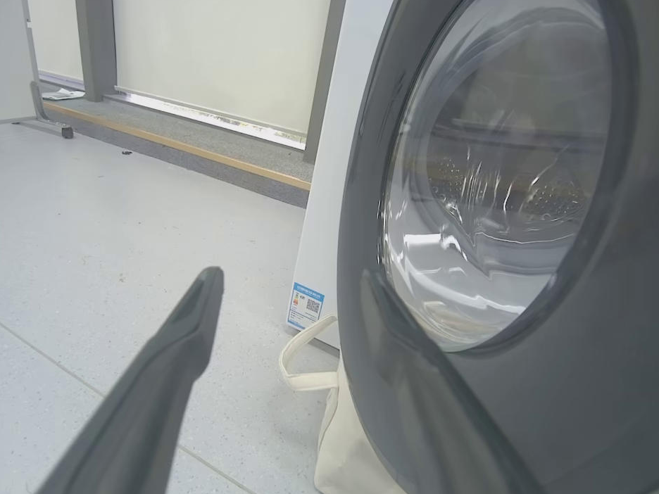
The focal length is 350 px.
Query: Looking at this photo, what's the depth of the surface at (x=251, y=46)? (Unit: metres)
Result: 1.455
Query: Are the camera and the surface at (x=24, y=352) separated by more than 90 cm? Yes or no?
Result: No
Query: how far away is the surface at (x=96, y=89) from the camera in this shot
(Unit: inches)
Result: 64.0
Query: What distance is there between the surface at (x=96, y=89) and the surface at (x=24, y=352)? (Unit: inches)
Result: 62.3
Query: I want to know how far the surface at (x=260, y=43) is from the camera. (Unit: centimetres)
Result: 143.7
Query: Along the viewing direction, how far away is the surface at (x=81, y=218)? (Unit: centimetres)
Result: 97.0
